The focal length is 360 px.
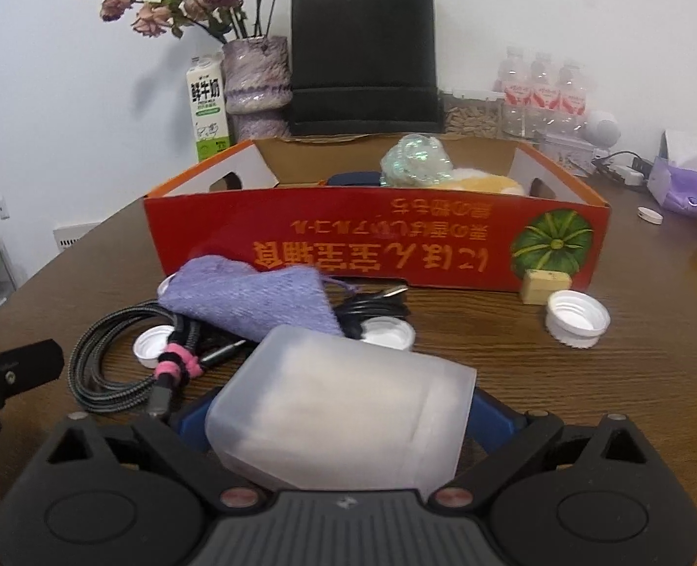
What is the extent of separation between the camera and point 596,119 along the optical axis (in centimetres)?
54.6

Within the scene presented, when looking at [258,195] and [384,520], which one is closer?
[384,520]

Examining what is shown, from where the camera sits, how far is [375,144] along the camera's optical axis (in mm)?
410

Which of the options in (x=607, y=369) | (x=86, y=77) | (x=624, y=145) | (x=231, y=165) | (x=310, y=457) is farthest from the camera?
(x=86, y=77)

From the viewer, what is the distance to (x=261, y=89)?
1.915 ft

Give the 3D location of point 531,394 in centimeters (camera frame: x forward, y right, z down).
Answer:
(16.2, 9.3, 5.5)

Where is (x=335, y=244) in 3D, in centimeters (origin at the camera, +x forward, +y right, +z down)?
(23.4, -0.8, -2.5)

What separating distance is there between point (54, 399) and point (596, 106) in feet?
3.05

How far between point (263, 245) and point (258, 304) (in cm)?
8.2

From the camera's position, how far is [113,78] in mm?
700

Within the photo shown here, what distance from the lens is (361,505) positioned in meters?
0.05

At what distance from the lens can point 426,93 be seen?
0.55 metres

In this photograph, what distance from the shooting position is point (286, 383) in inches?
4.42

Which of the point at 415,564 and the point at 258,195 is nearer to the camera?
the point at 415,564

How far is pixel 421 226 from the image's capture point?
0.718 feet

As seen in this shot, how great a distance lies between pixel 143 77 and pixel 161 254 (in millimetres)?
753

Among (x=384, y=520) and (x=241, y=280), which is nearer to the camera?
(x=384, y=520)

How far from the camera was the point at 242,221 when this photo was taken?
9.18 inches

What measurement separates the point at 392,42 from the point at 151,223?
50.3 centimetres

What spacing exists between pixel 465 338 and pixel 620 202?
0.44 metres

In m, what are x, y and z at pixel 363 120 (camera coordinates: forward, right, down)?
(0.597, 0.027, -0.285)

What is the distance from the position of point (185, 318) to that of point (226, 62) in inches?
23.16

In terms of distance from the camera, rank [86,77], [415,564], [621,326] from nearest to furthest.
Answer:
[415,564], [621,326], [86,77]
